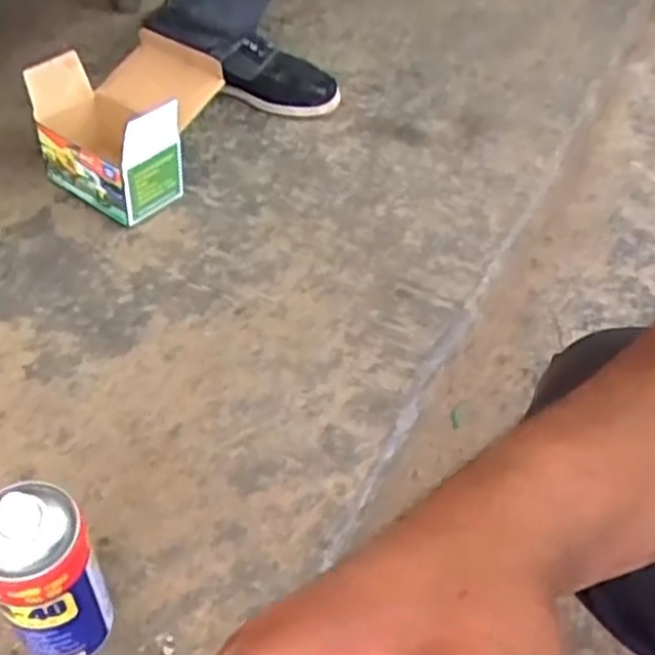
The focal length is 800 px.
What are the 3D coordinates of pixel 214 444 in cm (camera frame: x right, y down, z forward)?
(-9.9, 10.3, 70.1)

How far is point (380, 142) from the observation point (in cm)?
102.7

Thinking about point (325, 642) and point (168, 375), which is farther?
point (168, 375)

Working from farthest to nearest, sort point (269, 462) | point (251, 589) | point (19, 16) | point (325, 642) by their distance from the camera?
point (19, 16)
point (269, 462)
point (251, 589)
point (325, 642)

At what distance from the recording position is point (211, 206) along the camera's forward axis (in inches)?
36.28

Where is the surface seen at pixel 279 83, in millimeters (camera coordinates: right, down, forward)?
(-63, -319, 1040)

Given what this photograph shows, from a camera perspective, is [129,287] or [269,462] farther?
[129,287]

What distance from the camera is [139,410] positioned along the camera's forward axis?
0.734 metres

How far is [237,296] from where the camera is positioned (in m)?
0.829

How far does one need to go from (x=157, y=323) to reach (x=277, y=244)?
16.5cm

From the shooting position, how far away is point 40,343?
0.784 metres

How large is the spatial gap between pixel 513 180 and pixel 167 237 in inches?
16.49

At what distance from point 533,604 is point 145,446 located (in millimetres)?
533

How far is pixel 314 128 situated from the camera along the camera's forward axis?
3.415 ft

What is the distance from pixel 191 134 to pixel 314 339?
0.370m

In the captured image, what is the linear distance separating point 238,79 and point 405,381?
1.696 feet

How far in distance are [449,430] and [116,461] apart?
1.019 feet

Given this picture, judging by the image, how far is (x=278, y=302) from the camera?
826 mm

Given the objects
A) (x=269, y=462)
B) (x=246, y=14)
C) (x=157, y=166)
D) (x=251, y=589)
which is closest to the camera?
(x=251, y=589)

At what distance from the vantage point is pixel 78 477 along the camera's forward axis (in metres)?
0.678

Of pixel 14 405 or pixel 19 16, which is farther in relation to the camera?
pixel 19 16

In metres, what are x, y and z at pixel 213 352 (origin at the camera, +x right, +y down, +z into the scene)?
(-0.111, 0.024, 0.781)

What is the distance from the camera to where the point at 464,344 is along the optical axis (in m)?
0.832
